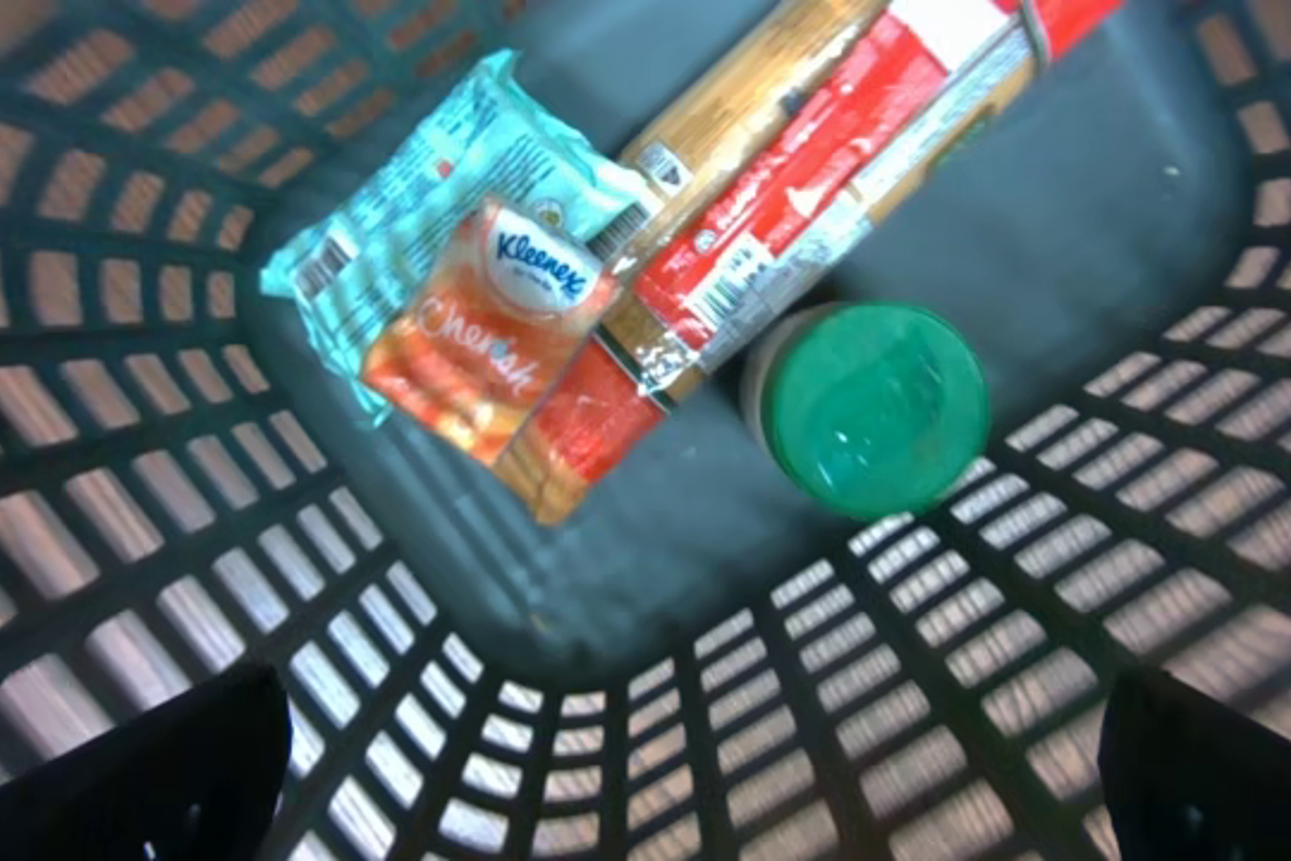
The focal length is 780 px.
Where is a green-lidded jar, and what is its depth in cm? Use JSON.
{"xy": [861, 379], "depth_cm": 23.2}
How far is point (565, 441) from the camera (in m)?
0.282
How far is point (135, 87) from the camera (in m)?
0.201
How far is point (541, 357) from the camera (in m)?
0.251
